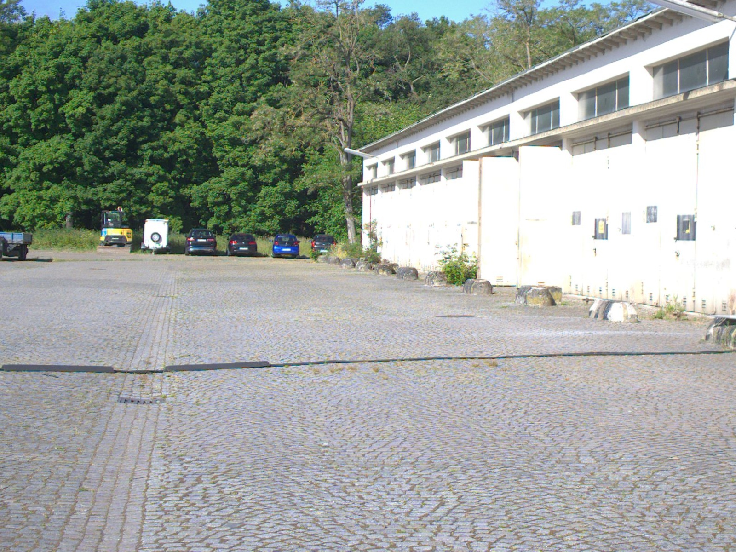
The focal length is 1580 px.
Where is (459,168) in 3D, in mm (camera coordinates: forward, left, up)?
(55620, -3231, 3767)

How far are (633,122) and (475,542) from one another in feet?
85.3

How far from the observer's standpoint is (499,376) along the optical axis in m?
16.8

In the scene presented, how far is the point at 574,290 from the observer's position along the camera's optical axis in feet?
125

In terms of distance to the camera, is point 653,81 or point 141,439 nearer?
point 141,439

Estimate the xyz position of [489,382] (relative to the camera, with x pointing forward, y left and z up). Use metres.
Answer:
(16.28, -1.26, -1.09)

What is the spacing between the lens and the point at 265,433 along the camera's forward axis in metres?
12.4

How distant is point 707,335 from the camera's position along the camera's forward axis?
76.3 feet

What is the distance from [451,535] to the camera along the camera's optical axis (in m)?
8.16

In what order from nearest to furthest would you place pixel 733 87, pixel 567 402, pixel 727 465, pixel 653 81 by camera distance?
pixel 727 465 → pixel 567 402 → pixel 733 87 → pixel 653 81

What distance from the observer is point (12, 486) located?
9524 mm

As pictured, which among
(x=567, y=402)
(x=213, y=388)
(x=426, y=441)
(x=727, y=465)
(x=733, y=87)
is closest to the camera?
(x=727, y=465)

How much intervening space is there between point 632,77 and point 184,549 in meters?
27.0

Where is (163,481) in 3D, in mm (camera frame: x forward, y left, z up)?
(9955, 1286, -1286)

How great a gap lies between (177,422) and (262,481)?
11.1 ft

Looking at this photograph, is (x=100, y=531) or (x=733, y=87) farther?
(x=733, y=87)

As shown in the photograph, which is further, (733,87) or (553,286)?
(553,286)

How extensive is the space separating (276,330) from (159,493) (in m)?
15.4

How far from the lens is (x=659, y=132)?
31.8 meters

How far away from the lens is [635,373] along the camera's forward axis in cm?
1712

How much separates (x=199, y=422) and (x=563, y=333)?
1102cm

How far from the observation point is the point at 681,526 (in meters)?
8.33

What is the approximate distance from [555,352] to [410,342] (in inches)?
99.5
